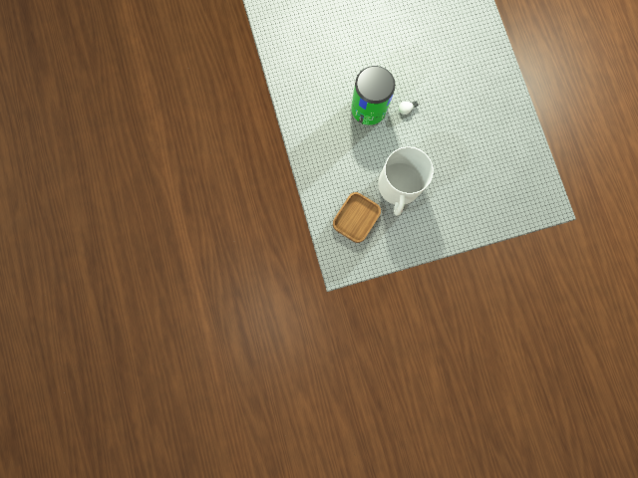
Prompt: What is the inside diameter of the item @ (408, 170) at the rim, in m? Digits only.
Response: 0.085

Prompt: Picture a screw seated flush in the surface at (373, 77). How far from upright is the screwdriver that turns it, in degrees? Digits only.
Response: 0

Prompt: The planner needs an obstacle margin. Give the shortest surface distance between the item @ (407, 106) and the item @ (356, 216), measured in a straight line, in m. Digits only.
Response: 0.188

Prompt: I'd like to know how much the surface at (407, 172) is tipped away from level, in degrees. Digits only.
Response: 1

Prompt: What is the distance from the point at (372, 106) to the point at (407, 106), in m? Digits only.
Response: 0.110

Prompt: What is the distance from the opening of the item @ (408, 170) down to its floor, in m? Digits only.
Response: 0.092

